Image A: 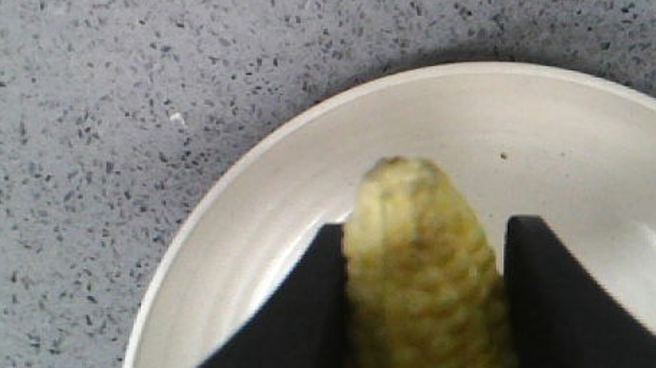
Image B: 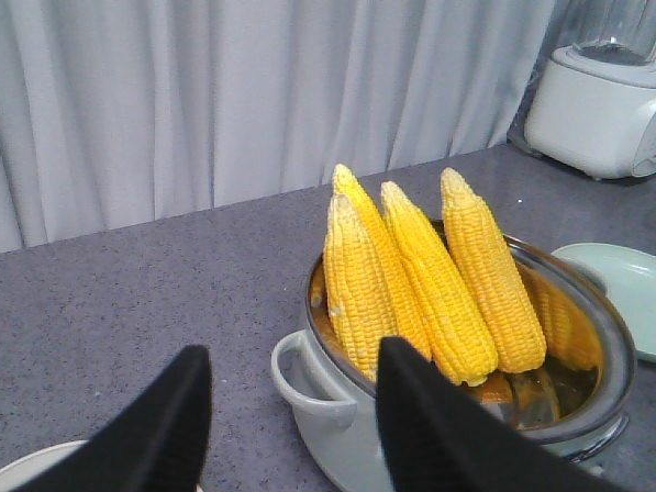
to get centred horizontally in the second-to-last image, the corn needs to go left.
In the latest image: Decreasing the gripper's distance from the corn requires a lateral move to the right.
